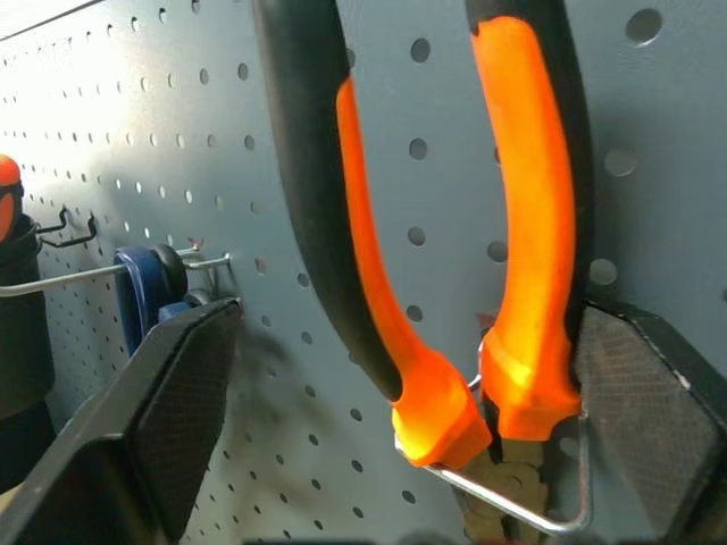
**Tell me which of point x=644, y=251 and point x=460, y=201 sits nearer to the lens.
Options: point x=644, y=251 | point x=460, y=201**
point x=644, y=251

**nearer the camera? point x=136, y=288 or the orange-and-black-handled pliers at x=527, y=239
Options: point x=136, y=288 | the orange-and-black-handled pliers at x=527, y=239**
the orange-and-black-handled pliers at x=527, y=239

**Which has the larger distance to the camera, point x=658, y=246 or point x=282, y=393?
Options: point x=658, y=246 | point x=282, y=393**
point x=282, y=393

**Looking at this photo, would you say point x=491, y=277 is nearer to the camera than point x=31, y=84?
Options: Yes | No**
Yes

